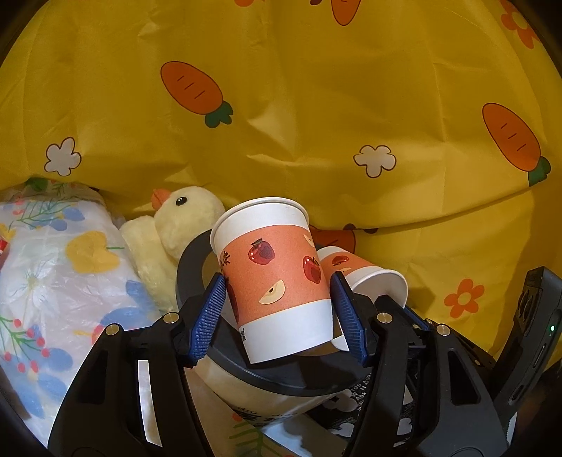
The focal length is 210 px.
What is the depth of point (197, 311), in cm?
8.0
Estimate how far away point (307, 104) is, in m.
0.297
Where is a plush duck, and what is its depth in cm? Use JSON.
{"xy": [176, 225], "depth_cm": 28.0}
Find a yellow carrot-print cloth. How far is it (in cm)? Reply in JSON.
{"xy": [316, 105], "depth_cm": 29.4}
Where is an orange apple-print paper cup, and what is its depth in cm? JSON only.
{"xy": [278, 281], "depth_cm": 10.1}
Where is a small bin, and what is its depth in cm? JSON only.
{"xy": [281, 378], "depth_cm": 10.5}
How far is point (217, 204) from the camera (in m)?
0.330
